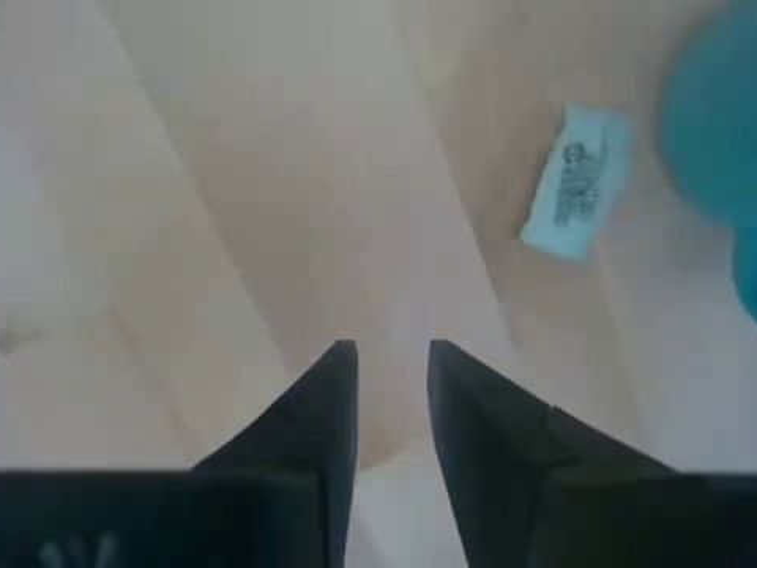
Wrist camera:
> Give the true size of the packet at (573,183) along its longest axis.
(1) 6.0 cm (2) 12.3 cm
(1)
